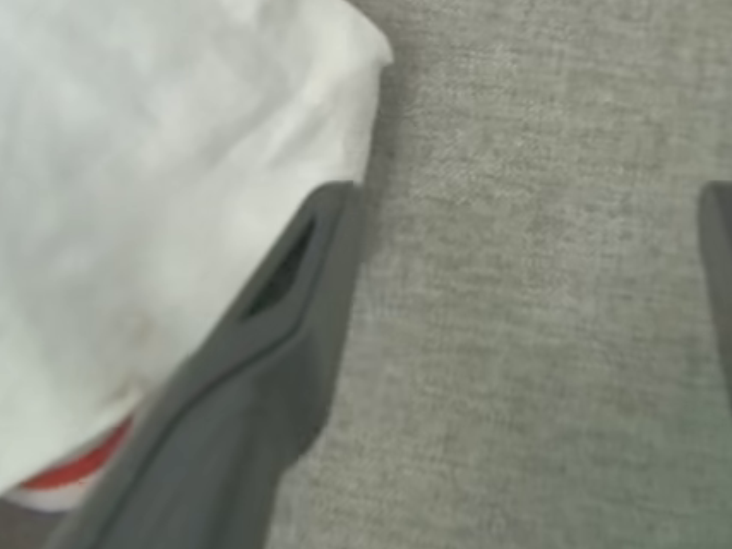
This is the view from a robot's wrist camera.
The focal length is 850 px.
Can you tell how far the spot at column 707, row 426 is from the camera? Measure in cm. The spot at column 707, row 426 sits about 12.4 cm away.
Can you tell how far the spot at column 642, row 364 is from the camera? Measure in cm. The spot at column 642, row 364 sits about 12.7 cm away.
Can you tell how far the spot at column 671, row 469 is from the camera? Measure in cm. The spot at column 671, row 469 sits about 12.6 cm away.
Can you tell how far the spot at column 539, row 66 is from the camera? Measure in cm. The spot at column 539, row 66 sits about 13.2 cm away.
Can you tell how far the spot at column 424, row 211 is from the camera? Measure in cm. The spot at column 424, row 211 sits about 13.8 cm away.
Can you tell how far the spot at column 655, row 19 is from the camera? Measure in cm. The spot at column 655, row 19 sits about 12.7 cm away.
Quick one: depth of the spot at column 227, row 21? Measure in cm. 11.9 cm or so.
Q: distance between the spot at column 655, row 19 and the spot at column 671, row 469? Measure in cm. Just about 7.1 cm.
